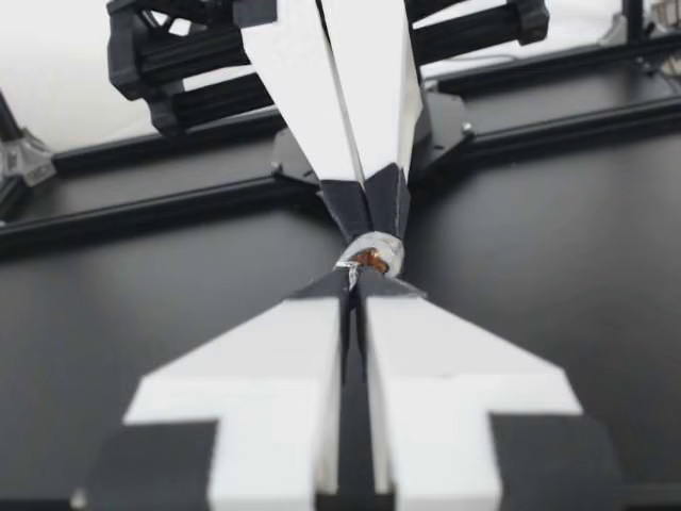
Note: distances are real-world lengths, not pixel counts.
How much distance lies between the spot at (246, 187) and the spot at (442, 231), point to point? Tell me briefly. 20.9 cm
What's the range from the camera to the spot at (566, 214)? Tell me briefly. 54.2 cm from the camera.
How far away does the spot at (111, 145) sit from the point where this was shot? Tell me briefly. Maybe 81.9 cm.
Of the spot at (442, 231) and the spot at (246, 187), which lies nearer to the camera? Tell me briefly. That's the spot at (442, 231).
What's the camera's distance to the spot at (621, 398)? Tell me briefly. It's roughly 38.9 cm from the lens.
